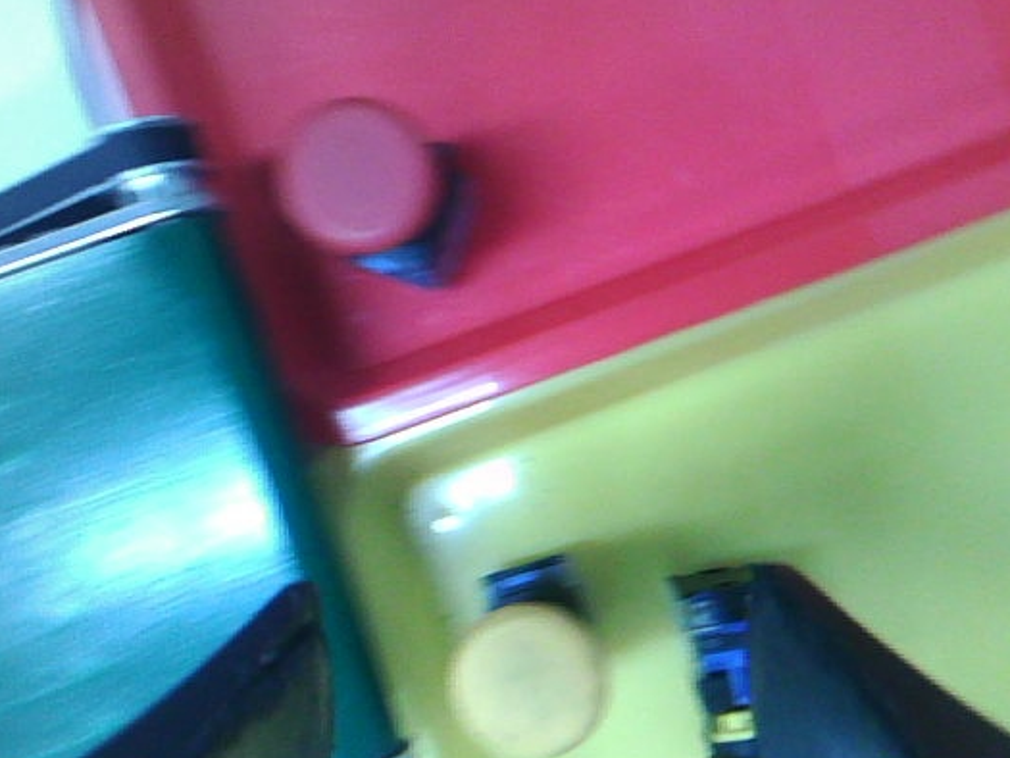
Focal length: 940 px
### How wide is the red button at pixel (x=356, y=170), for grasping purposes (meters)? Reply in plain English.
The real-world width of the red button at pixel (x=356, y=170) is close to 0.037 m.

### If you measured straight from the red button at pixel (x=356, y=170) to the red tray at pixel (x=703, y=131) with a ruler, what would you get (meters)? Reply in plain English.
distance from the red button at pixel (x=356, y=170) to the red tray at pixel (x=703, y=131) is roughly 0.123 m

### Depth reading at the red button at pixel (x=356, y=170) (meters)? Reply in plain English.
The camera is separated from the red button at pixel (x=356, y=170) by 0.229 m.

